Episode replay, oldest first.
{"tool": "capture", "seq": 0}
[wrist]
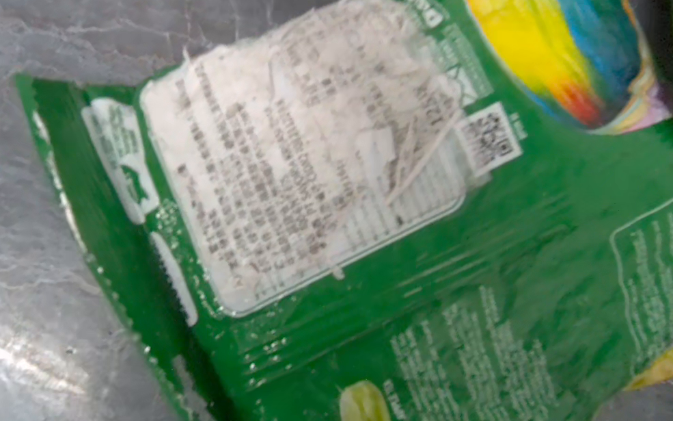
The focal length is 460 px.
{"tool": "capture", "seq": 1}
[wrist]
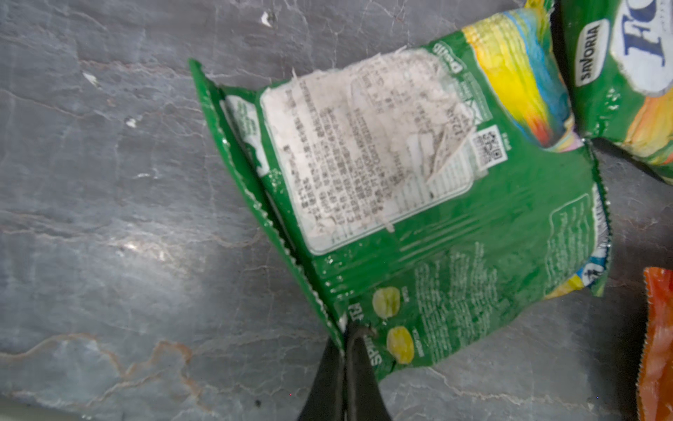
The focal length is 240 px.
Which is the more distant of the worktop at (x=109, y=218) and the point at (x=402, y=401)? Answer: The point at (x=402, y=401)
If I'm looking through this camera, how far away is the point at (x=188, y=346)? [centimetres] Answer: 9.6 cm
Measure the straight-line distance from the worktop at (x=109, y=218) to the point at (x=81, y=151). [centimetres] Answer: 2.5 cm
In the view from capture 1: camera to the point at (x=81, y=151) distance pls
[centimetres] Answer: 8.9 cm
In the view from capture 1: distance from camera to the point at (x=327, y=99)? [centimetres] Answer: 8.0 cm
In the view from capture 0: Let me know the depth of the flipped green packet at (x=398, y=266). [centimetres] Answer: 10.5 cm
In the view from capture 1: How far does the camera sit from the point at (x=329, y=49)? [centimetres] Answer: 10.7 cm
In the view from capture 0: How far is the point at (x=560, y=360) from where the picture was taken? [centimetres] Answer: 11.5 cm
